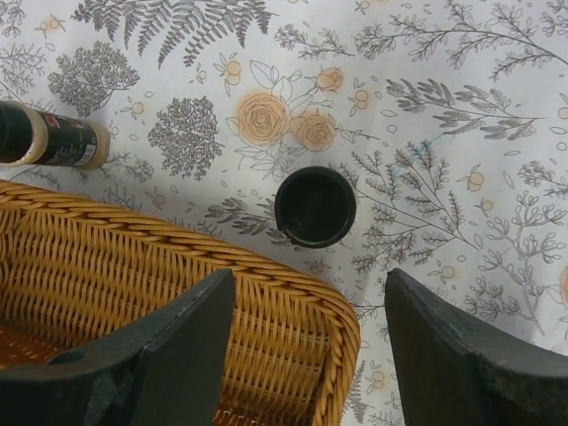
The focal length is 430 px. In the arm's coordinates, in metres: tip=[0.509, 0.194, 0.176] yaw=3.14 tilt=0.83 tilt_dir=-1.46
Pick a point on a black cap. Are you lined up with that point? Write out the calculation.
Black cap: pixel (316, 194)
Spot straight below the gripper: (324, 249)
Error right in the image ≈ -0.004 m
Error up in the image ≈ 0.027 m
Image right, in the arm's axes = (cos(yaw), sin(yaw)) = (cos(3.14), sin(3.14)) = (-1.000, 0.002)
Image up, in the arm's axes = (-sin(yaw), cos(yaw)) = (-0.002, -1.000)
Move = error right × image right + error up × image up = -0.004 × (-1.000, 0.002) + 0.027 × (-0.002, -1.000) = (0.004, -0.027) m
Goal = tip + move = (0.509, 0.194) + (0.004, -0.027) = (0.513, 0.167) m
Length of the move = √(0.004² + (-0.027)²) = 0.027 m
Lined up (within 0.02 m)? 0.027 ≥ 0.02, so no
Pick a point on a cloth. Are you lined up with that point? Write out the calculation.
Cloth: pixel (508, 100)
Spot straight below the gripper: (324, 249)
Error right in the image ≈ 0.119 m
Error up in the image ≈ 0.092 m
Image right, in the arm's axes = (cos(yaw), sin(yaw)) = (cos(3.14), sin(3.14)) = (-1.000, 0.002)
Image up, in the arm's axes = (-sin(yaw), cos(yaw)) = (-0.002, -1.000)
Move = error right × image right + error up × image up = 0.119 × (-1.000, 0.002) + 0.092 × (-0.002, -1.000) = (-0.119, -0.092) m
Goal = tip + move = (0.509, 0.194) + (-0.119, -0.092) = (0.390, 0.102) m
Length of the move = √((-0.119)² + (-0.092)²) = 0.150 m
Lined up (within 0.02 m)? 0.150 ≥ 0.02, so no
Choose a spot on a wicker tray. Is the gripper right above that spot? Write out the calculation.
Wicker tray: pixel (56, 266)
Spot straight below the gripper: (324, 249)
Error right in the image ≈ -0.223 m
Error up in the image ≈ -0.026 m
Image right, in the arm's axes = (cos(yaw), sin(yaw)) = (cos(3.14), sin(3.14)) = (-1.000, 0.002)
Image up, in the arm's axes = (-sin(yaw), cos(yaw)) = (-0.002, -1.000)
Move = error right × image right + error up × image up = -0.223 × (-1.000, 0.002) + (-0.026) × (-0.002, -1.000) = (0.223, 0.026) m
Goal = tip + move = (0.509, 0.194) + (0.223, 0.026) = (0.732, 0.220) m
Length of the move = √(0.223² + 0.026²) = 0.225 m
Lined up (within 0.02 m)? 0.225 ≥ 0.02, so no
